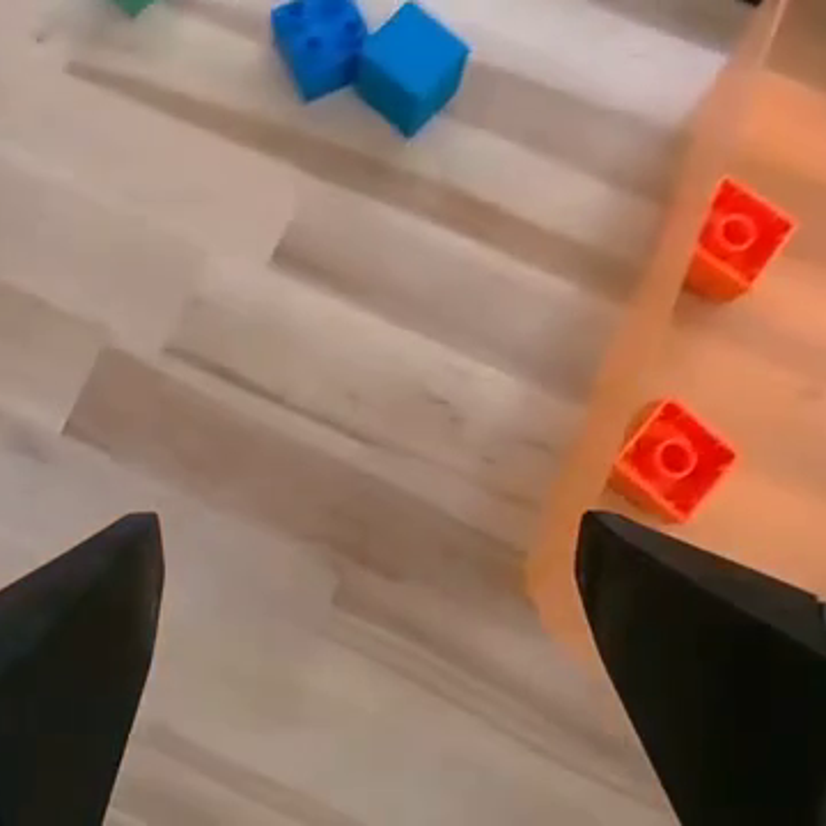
For my lab report, what is the width of the red block at column 673, row 462? Answer: 3.2cm
Camera distance of the red block at column 673, row 462? Answer: 25.9cm
